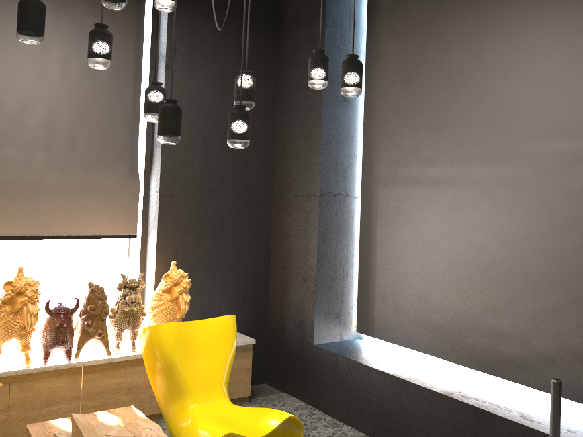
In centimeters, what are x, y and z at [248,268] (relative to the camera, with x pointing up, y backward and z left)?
(-44, -534, 38)

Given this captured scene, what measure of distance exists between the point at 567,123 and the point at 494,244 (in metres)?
0.93

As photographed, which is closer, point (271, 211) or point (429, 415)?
point (429, 415)

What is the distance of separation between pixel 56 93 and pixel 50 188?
730 mm

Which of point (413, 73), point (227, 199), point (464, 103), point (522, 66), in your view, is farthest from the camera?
point (227, 199)

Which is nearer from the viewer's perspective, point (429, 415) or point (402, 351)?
point (429, 415)

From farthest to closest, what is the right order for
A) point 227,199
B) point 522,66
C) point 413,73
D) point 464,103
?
point 227,199, point 413,73, point 464,103, point 522,66

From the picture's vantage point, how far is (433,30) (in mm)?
4439

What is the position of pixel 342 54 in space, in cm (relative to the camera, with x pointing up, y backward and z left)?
(139, -495, -43)

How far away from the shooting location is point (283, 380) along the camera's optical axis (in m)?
5.29

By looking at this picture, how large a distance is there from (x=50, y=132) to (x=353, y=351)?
114 inches

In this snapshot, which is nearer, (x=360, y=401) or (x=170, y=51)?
(x=360, y=401)

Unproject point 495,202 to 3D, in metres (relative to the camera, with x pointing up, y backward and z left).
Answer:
(0.11, -4.02, -1.37)

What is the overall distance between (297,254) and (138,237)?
1.34 metres

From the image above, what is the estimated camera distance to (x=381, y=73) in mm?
4894

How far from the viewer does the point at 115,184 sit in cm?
480

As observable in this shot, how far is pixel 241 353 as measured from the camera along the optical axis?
4.88 metres

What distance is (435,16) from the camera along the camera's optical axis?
4422 mm

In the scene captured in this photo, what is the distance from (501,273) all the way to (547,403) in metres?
0.82

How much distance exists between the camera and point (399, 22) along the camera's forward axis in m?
4.72

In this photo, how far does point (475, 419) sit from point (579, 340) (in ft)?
2.53

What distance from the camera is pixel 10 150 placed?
14.2 feet

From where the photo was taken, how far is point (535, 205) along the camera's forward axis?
3.78 metres
